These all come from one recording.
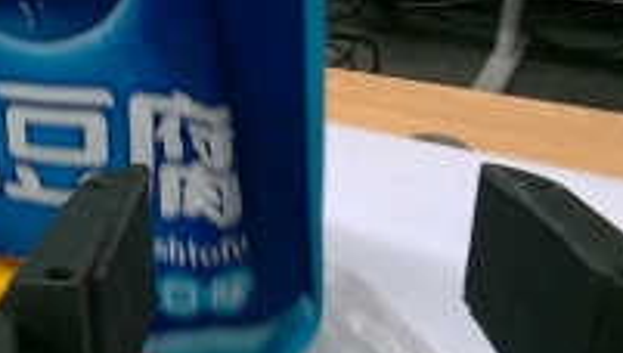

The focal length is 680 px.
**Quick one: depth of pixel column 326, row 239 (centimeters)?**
Roughly 35.4 centimeters

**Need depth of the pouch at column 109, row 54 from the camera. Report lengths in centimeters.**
Roughly 17.4 centimeters

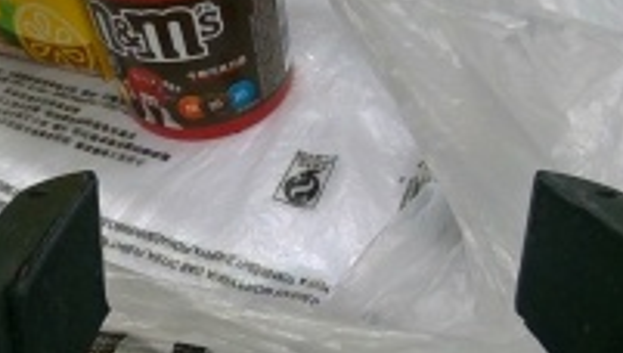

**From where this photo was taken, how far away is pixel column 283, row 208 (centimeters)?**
Roughly 20.9 centimeters

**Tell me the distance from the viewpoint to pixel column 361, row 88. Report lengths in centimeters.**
Roughly 24.0 centimeters

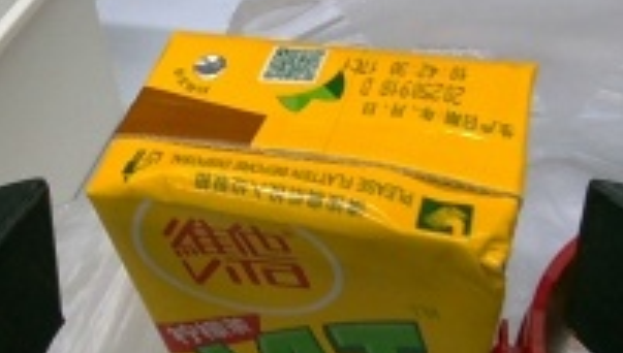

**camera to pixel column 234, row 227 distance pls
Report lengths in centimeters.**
Roughly 10.0 centimeters

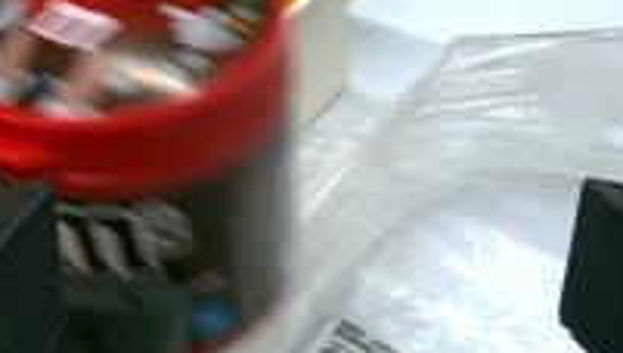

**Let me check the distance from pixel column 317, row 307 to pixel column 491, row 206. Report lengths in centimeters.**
Roughly 9.1 centimeters

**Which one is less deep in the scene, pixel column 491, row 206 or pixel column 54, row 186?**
Pixel column 54, row 186

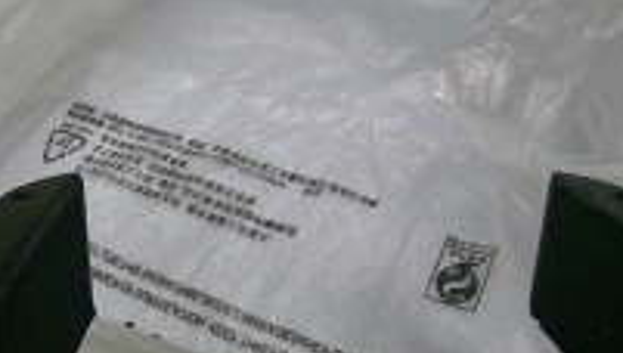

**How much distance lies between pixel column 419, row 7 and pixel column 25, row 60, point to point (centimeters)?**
Roughly 15.2 centimeters

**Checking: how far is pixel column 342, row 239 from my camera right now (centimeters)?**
Roughly 20.4 centimeters

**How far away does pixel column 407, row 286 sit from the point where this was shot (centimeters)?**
Roughly 19.2 centimeters

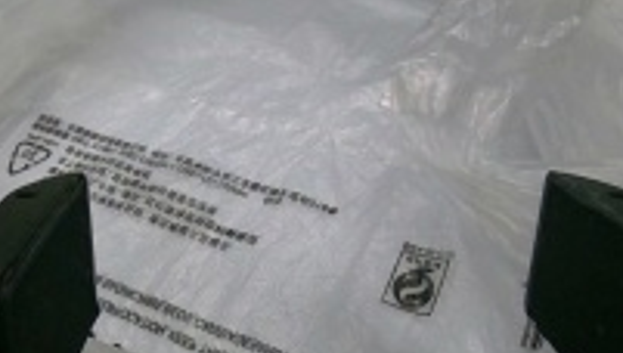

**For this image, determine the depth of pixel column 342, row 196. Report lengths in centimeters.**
Roughly 21.7 centimeters

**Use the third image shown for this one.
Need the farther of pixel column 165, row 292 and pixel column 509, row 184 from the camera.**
Pixel column 165, row 292

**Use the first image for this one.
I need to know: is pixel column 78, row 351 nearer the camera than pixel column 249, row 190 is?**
Yep

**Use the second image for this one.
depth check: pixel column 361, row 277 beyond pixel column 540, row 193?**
Yep

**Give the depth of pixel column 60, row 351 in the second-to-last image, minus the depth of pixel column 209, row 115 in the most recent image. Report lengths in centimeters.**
-16.2 centimeters

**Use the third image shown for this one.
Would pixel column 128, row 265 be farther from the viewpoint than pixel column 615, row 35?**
Nope

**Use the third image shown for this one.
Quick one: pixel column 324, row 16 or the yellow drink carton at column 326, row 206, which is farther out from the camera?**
Pixel column 324, row 16

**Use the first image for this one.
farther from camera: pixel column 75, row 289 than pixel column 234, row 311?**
Nope

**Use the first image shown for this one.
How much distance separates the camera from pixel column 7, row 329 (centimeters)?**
Roughly 6.5 centimeters

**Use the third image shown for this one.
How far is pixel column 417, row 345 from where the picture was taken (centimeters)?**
Roughly 10.9 centimeters

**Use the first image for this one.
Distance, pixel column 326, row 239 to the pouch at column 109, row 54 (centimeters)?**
Roughly 20.1 centimeters

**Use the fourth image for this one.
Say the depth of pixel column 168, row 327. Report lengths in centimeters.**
Roughly 12.5 centimeters

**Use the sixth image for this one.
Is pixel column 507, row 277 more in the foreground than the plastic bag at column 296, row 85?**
Yep

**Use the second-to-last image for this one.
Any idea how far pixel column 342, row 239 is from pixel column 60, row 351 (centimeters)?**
Roughly 12.7 centimeters

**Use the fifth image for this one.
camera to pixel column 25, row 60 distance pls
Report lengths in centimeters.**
Roughly 23.6 centimeters

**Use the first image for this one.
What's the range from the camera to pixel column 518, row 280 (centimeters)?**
Roughly 9.2 centimeters

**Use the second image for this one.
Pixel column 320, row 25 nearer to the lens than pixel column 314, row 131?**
Nope

